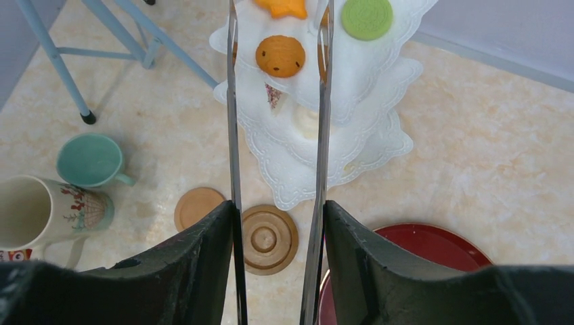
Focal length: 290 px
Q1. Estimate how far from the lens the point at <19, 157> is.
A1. 51 centimeters from the camera.

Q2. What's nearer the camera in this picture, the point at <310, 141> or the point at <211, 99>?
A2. The point at <310, 141>, I think.

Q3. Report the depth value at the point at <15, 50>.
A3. The camera is 55 centimeters from the point at <15, 50>.

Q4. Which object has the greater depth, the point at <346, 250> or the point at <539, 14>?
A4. The point at <539, 14> is further.

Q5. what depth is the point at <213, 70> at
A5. 53 centimeters, roughly.

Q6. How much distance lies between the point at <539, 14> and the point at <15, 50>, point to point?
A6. Roughly 90 centimeters.

